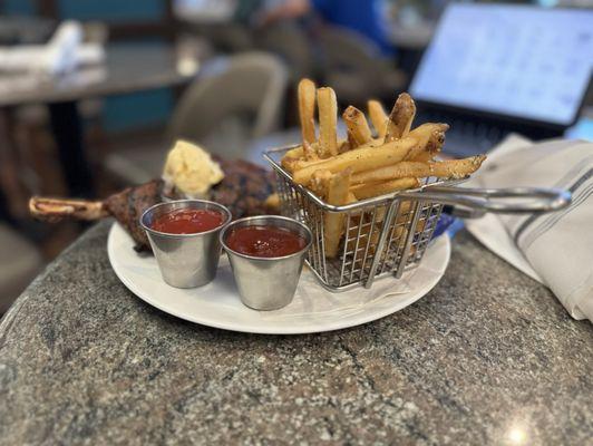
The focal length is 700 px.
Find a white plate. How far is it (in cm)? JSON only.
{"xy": [284, 320], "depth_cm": 48.3}
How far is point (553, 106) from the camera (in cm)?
72.6
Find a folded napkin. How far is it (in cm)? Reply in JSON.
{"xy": [550, 231], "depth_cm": 54.9}
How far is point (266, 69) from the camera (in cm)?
107.2
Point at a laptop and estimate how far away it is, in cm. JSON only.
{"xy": [505, 73], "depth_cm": 77.3}
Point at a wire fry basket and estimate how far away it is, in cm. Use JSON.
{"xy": [387, 224], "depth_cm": 49.7}
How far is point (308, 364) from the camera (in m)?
0.468
